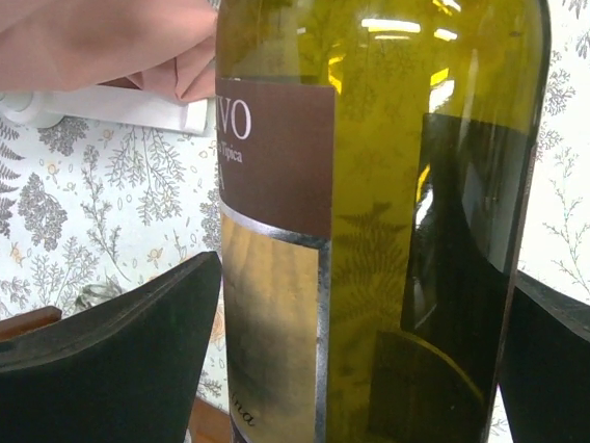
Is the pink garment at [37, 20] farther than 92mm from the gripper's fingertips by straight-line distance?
Yes.
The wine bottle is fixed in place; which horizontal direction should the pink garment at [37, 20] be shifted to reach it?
Right.
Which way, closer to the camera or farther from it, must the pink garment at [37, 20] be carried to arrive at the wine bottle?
Closer.
